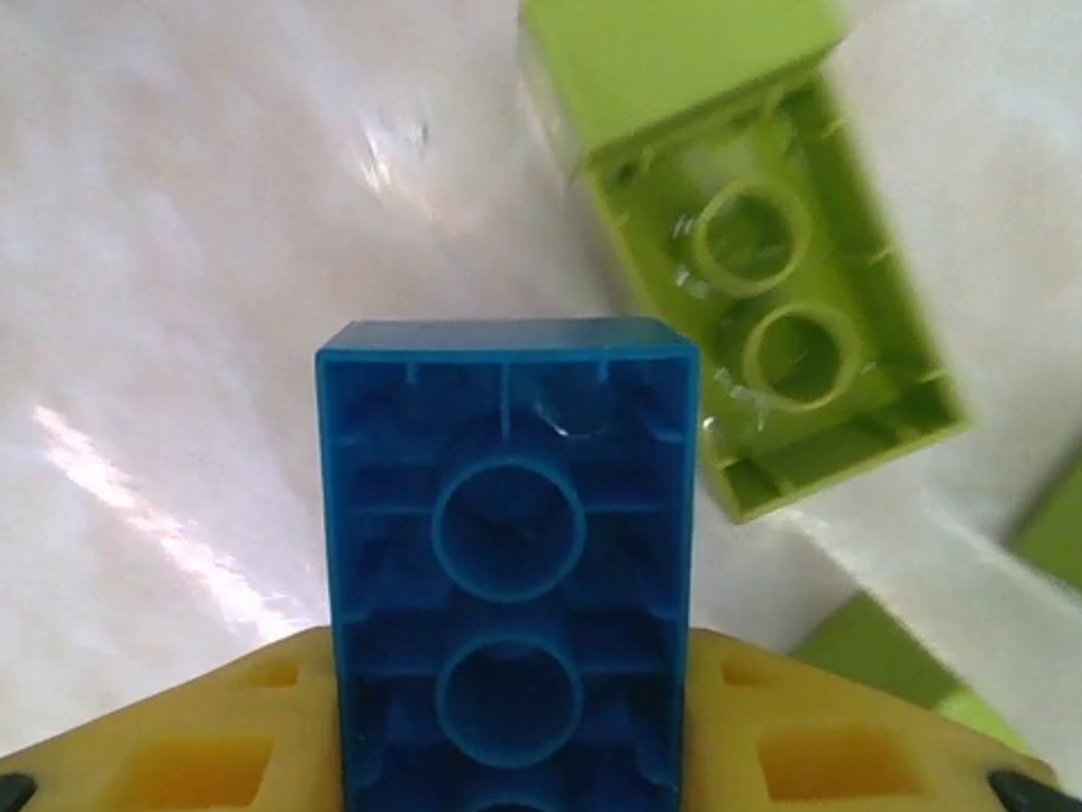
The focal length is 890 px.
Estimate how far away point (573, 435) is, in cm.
7.7
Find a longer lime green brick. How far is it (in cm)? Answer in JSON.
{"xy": [680, 46], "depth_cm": 9.7}
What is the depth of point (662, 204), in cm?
12.2
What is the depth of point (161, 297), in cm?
13.2
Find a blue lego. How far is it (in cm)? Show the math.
Location: (510, 460)
Edge pixels: (331, 598), (687, 598)
Apparent size = 687 - 331 = 356 px
True size ~ 2.9 cm
Distance = focal length * true size / apparent size = 890 * 2.9 / 356 = 7.2 cm
